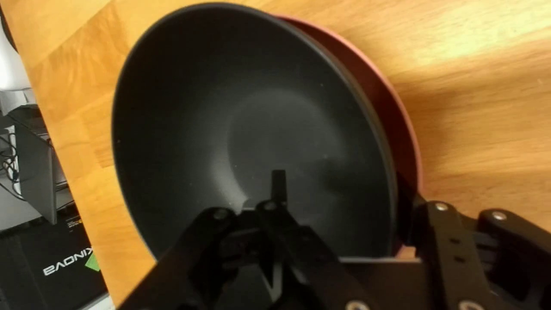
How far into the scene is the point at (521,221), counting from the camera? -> 11.4 centimetres from the camera.
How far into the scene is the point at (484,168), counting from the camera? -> 18.5 centimetres from the camera.
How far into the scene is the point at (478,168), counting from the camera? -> 18.6 centimetres from the camera.
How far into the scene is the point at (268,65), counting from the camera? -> 19.0 centimetres from the camera.
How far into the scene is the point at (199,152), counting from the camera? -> 24.5 centimetres from the camera.
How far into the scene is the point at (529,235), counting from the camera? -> 10.6 centimetres from the camera.
